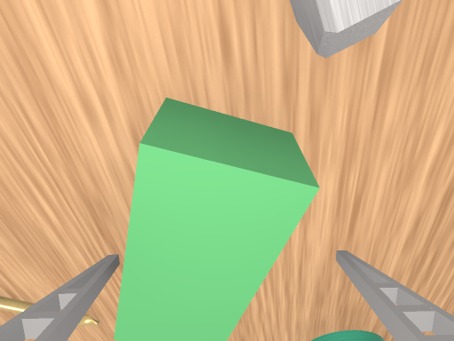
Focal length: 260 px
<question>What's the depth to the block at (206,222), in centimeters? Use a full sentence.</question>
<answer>The z-distance from the camera to the block at (206,222) is 8.1 centimeters.</answer>
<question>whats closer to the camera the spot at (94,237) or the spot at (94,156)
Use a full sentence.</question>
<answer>Looking at the spot at (94,237) and the spot at (94,156), the camera sits closer to the spot at (94,156).</answer>
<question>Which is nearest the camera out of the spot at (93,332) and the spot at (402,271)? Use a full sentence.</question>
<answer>Between the spot at (93,332) and the spot at (402,271), the one that comes first in depth is the spot at (402,271).</answer>
